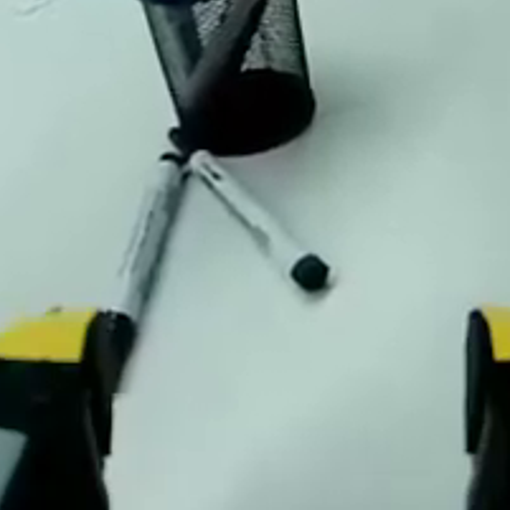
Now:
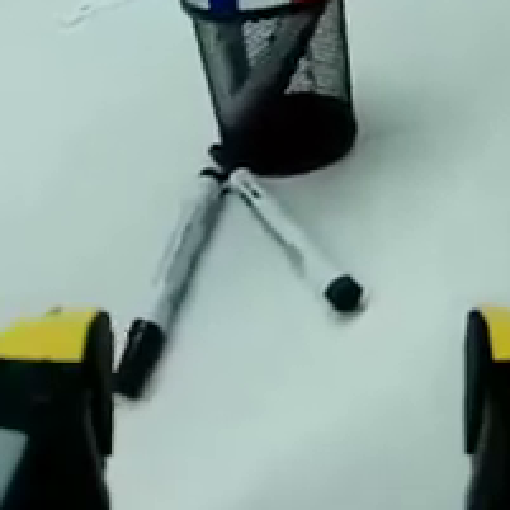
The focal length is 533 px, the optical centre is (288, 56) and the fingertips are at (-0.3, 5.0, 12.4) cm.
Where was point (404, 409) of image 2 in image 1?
[384, 391]
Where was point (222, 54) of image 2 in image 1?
[173, 36]
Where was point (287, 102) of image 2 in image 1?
[243, 80]
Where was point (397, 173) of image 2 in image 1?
[356, 148]
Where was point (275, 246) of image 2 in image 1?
[239, 228]
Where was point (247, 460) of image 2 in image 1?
[230, 448]
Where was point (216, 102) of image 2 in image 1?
[172, 85]
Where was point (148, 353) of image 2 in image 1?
[122, 345]
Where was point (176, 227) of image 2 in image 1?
[139, 215]
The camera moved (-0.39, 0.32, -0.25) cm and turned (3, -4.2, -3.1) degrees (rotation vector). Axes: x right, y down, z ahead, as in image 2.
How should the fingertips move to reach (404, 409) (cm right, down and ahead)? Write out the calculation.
Match in image 1: (384, 391)
Lens distortion: too large to triangulate
Depth ≈ 15.2 cm
Right of the camera ≈ 4.0 cm
Down from the camera ≈ 12.2 cm
Offset = (right, down, depth) - fingertips = (4.0, 12.2, 15.2) - (-0.3, 5.0, 12.4) = (4.3, 7.2, 2.8) cm
Is that point where the fingertips would close? no
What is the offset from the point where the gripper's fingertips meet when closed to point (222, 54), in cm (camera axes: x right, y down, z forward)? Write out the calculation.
Match in image 1: (173, 36)
Lens distortion: small
With the camera's turn undone = (173, 36) rotated by (-3, 4.2, 3.1) degrees = (214, 59)
Parallax in x = 214 - 222 = -8 px, too small to triangulate
Depth ≈ 25.4 cm
Right of the camera = (x - centre x) · depth / focal length = (222 - 288) · 25.4 / 533 = -3.1 cm
Down from the camera = (y - centre y) · depth / focal length = (54 - 56) · 25.4 / 533 = -0.1 cm
Offset = (right, down, depth) - fingertips = (-3.1, -0.1, 25.4) - (-0.3, 5.0, 12.4) = (-2.8, -5.1, 13.0) cm
Is that point where the fingertips would close? no
